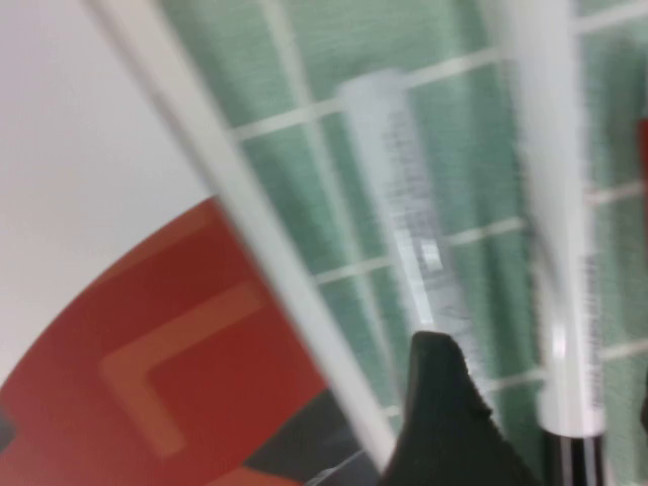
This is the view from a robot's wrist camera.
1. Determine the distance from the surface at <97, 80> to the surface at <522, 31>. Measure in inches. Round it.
4in
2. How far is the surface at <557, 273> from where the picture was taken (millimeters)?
144mm
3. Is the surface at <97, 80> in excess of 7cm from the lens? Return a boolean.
true
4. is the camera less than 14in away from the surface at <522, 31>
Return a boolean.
true
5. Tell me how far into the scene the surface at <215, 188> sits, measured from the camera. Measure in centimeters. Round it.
15cm
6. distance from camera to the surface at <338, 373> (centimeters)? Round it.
15cm
